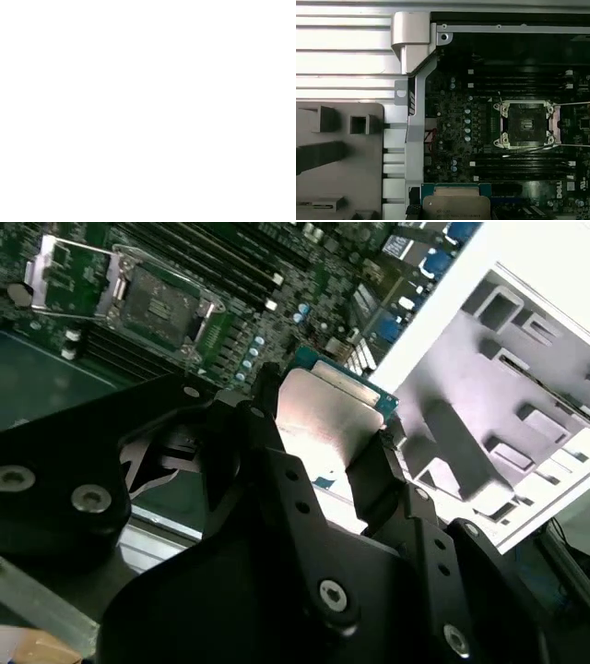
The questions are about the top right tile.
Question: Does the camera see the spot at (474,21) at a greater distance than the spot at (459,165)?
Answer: no

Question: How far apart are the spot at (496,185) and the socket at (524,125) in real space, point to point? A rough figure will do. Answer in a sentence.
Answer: It comes to 100 mm.

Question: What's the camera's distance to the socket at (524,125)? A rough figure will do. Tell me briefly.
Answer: Somewhere near 361 mm.

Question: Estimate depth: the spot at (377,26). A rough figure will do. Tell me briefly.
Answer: Maybe 392 mm.

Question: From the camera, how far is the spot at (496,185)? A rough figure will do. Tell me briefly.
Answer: Somewhere near 354 mm.

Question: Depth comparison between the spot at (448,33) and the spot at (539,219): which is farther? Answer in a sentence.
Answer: The spot at (539,219) is the farther one.

